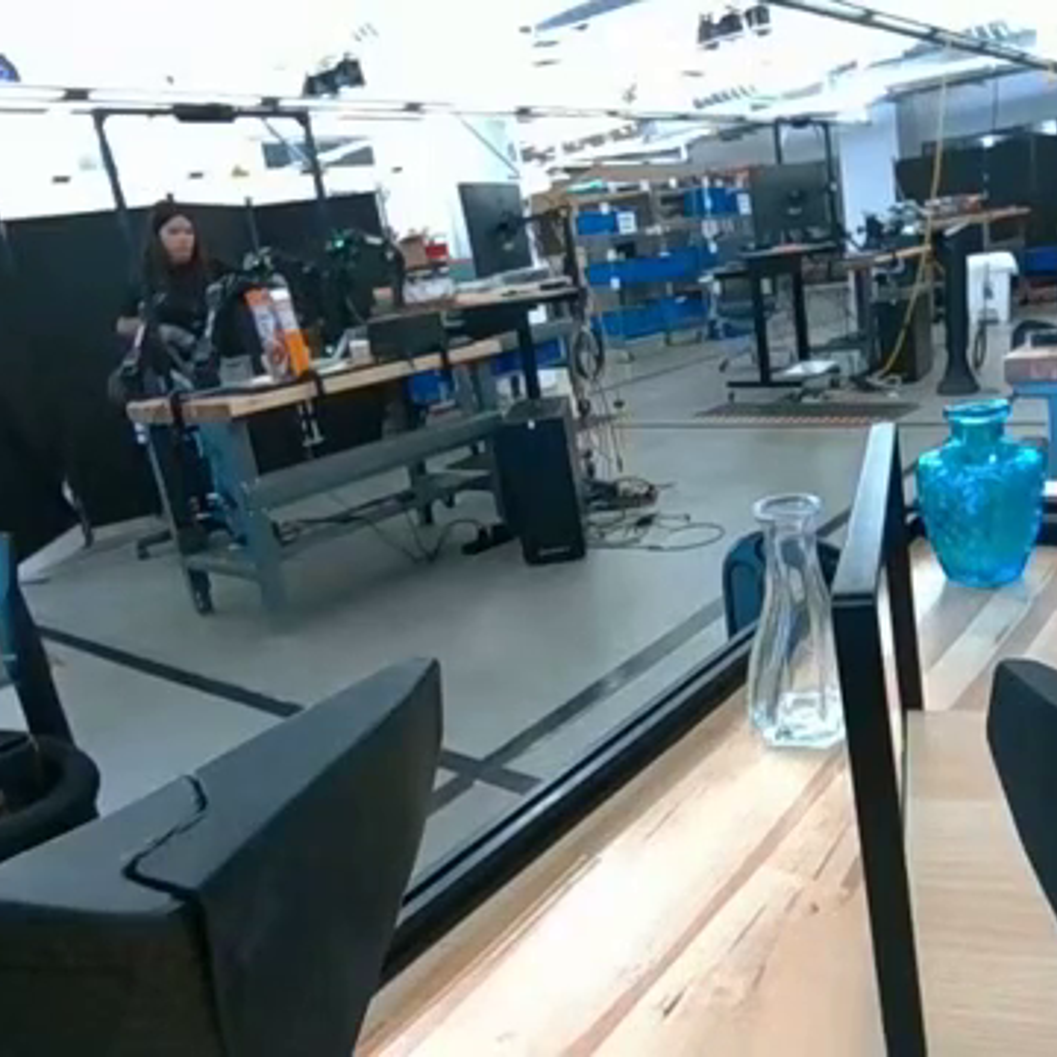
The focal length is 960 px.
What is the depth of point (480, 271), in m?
4.311
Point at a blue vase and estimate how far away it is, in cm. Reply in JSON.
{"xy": [979, 491], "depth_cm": 65.7}
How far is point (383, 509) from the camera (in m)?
4.262
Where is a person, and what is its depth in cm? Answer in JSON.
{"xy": [180, 280], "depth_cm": 335.8}
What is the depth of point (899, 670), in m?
0.434
